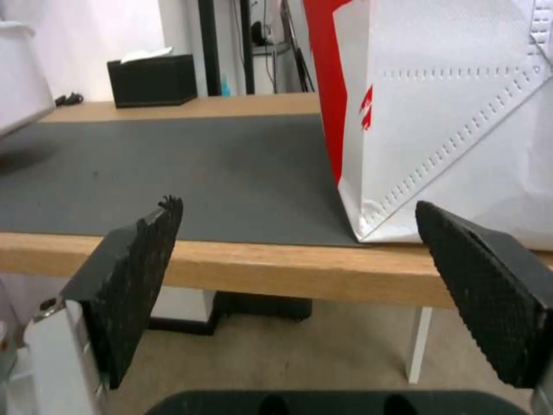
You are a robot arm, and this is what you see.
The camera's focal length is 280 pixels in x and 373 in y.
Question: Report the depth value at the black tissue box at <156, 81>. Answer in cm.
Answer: 75.4 centimeters

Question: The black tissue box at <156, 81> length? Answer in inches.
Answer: 8.8 inches

